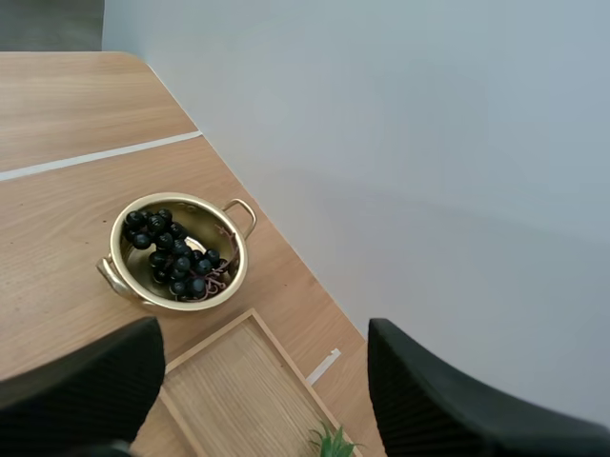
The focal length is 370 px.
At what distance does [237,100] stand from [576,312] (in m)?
0.540

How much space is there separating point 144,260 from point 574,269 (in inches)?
19.81

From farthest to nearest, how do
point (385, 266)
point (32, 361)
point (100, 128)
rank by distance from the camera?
point (100, 128) > point (385, 266) > point (32, 361)

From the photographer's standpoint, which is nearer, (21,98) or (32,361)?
(32,361)

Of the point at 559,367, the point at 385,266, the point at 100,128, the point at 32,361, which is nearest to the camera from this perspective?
the point at 32,361

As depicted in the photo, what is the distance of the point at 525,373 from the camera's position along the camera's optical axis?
0.455 metres

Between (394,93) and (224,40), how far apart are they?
29.8cm

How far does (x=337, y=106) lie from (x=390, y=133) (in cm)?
8.3

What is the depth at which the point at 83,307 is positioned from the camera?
0.424 m

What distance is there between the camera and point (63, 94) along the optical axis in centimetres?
57.2

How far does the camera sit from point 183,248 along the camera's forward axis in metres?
0.459

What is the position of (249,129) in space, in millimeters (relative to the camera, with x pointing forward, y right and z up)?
(602, -95, 167)

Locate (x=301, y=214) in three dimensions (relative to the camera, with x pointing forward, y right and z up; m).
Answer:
(0.597, -0.009, 0.028)

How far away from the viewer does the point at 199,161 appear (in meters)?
0.642

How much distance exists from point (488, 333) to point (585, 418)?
5.42 inches

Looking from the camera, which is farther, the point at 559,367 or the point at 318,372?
the point at 318,372

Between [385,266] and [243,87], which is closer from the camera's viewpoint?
[385,266]

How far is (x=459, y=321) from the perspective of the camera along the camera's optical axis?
1.594ft

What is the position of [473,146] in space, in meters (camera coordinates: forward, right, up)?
(0.398, 0.180, 0.093)

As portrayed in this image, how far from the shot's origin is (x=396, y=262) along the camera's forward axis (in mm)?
515

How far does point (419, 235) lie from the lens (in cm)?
47.7

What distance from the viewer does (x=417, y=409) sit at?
7.5 centimetres
